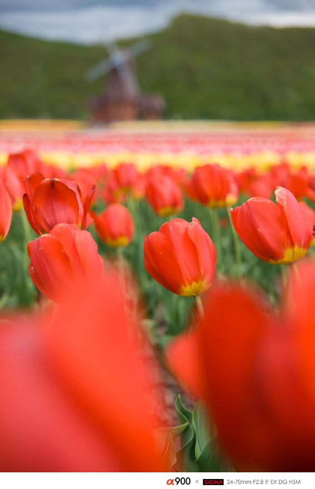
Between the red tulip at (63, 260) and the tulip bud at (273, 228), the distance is 166 mm.
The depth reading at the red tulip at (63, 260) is 437 mm.
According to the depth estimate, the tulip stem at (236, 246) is 940 mm from the camera.
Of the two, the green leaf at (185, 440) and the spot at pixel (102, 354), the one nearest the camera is the spot at pixel (102, 354).
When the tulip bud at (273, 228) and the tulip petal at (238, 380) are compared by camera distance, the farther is the tulip bud.
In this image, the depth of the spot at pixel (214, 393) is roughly 278 mm.
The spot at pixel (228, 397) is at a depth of 277 mm.
